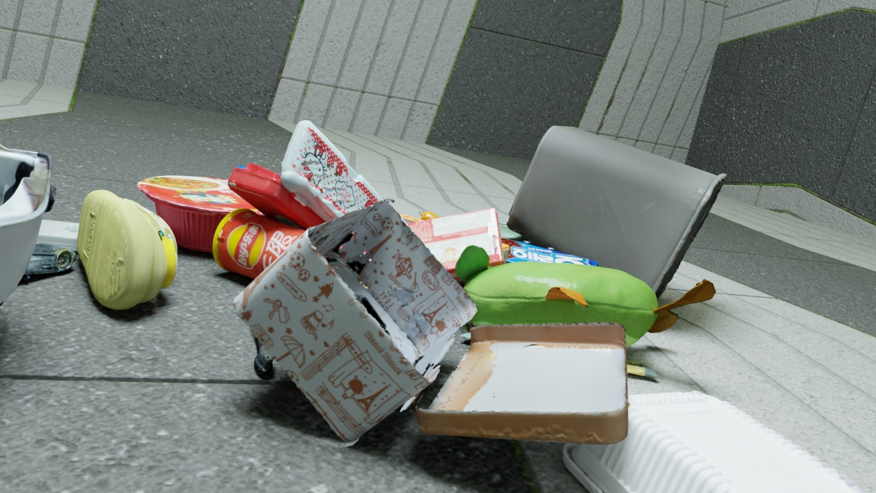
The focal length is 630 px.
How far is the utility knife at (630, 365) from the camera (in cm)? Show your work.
Edge pixels: (464, 334), (657, 376)
Actual span across the view ≈ 19.5 cm
Span in the image = √((657 - 464)² + (376 - 334)²) = 198 px
Distance from the camera = focal length · actual span / span in the image = 630 · 19.5 / 198 = 62.0 cm
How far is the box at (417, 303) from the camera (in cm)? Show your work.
Edge pixels: (244, 322), (622, 327)
Actual span across the view ≈ 28.0 cm
Span in the image = √((622 - 244)² + (327 - 322)²) = 378 px
Distance from the camera = focal length · actual span / span in the image = 630 · 28.0 / 378 = 46.7 cm
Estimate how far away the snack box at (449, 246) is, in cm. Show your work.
Edge pixels: (408, 226), (496, 211)
Actual span across the view ≈ 10.8 cm
Span in the image = √((496 - 408)² + (226 - 211)²) = 89 px
Distance from the camera = focal length · actual span / span in the image = 630 · 10.8 / 89 = 76.4 cm
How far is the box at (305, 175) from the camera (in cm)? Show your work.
Edge pixels: (300, 121), (375, 203)
Actual span across the view ≈ 12.8 cm
Span in the image = √((375 - 300)² + (203 - 121)²) = 111 px
Distance from the camera = focal length · actual span / span in the image = 630 · 12.8 / 111 = 72.6 cm
